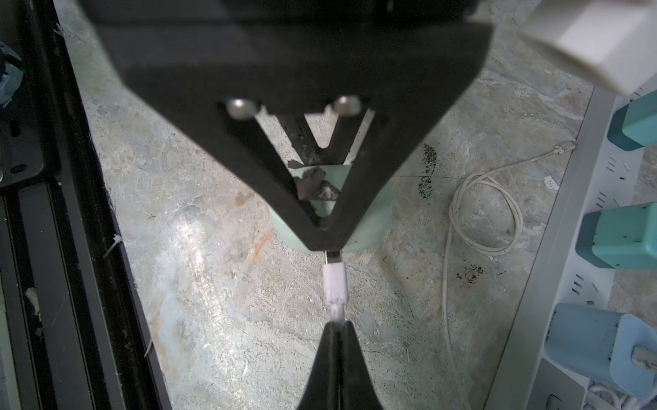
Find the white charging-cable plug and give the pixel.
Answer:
(334, 280)

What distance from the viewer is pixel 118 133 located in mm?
209

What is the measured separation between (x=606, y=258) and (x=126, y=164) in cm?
40.6

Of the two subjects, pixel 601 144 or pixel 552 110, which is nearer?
pixel 601 144

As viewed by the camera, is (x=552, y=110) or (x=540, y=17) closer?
(x=540, y=17)

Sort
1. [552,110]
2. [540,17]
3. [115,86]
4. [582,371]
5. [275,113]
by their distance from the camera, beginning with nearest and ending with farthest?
[275,113]
[540,17]
[582,371]
[115,86]
[552,110]

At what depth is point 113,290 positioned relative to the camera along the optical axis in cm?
18.1

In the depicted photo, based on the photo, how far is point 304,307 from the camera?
193mm

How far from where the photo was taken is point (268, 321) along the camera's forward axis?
18.7 centimetres

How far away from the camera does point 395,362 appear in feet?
0.626

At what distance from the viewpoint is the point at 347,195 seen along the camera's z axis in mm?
72

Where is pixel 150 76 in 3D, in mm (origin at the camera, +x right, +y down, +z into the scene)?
(-29, -19, 36)

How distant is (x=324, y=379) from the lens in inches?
2.59

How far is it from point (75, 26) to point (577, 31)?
384 millimetres

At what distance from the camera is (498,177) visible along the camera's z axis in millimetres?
246

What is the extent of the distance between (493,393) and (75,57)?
470 millimetres

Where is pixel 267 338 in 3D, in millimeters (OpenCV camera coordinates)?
(-54, 101, 184)

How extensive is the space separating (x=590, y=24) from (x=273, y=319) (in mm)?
218
